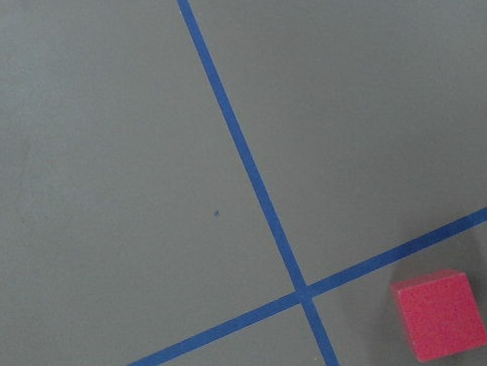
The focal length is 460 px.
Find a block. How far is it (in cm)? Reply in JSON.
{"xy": [438, 315], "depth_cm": 33.1}
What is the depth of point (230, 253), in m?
0.41
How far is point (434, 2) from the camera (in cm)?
43.4
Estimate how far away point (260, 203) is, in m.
0.41
